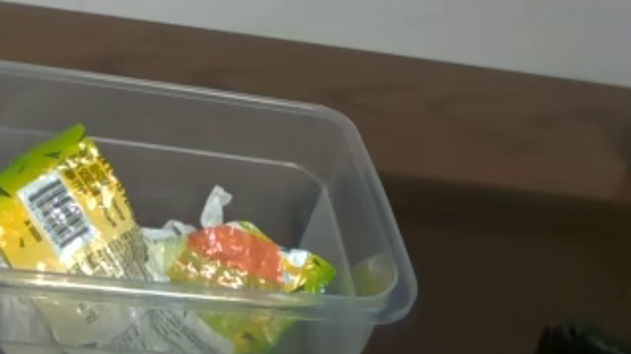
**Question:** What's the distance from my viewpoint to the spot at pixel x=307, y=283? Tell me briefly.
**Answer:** Maybe 0.280 m.

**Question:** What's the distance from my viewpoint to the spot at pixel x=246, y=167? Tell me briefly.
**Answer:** Maybe 0.324 m.

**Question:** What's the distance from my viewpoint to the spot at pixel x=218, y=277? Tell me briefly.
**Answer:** Maybe 0.274 m.

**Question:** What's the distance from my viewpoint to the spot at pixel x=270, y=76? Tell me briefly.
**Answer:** Maybe 0.551 m.

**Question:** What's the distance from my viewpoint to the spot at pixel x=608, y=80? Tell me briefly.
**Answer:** Maybe 0.716 m.

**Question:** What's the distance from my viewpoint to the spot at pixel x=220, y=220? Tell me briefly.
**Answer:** Maybe 0.296 m.

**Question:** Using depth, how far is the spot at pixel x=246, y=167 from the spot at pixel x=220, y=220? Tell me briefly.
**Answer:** approx 0.039 m

